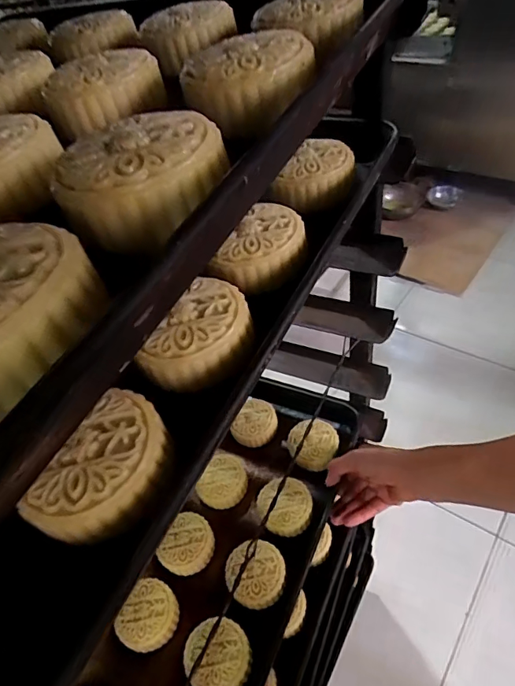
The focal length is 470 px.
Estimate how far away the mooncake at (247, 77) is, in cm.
22.8
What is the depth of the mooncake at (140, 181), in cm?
17.6
